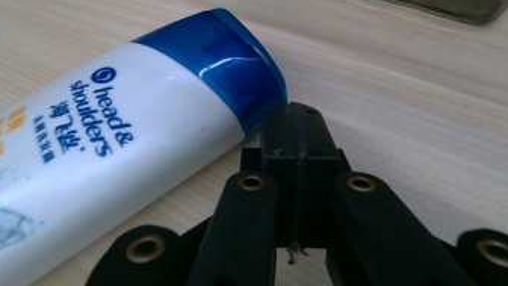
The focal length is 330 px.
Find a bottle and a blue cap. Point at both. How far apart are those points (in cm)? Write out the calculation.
Bottle: at (53, 170), depth ≈ 9.4 cm
Blue cap: at (207, 40), depth ≈ 11.0 cm
Difference across the image ≈ 5.9 cm
Depth difference = 11.0 - 9.4 = 1.6 cm
Straight-line distance = √(difference across the image² + depth difference²) = √(5.9² + 1.6²) = 6.1 cm
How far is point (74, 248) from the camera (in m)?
0.105
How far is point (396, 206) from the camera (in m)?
0.062
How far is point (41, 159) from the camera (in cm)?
9.5
